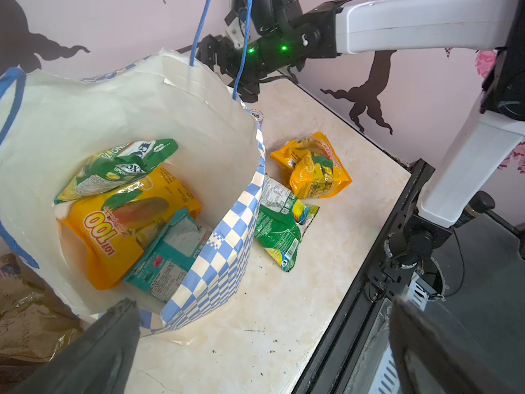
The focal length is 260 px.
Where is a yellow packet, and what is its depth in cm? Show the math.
Location: (315, 174)
Endpoints: (294, 140), (327, 197)
Size in the image = √((327 - 294)² + (197 - 140)²) = 66 px
Physical size ≈ 13.9 cm
Depth = focal length · physical size / size in the image = 260 · 13.9 / 66 = 54.8 cm
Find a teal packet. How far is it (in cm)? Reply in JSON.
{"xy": [157, 274], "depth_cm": 40.4}
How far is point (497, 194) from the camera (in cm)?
68.8
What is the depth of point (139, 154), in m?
0.39
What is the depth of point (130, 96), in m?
0.36
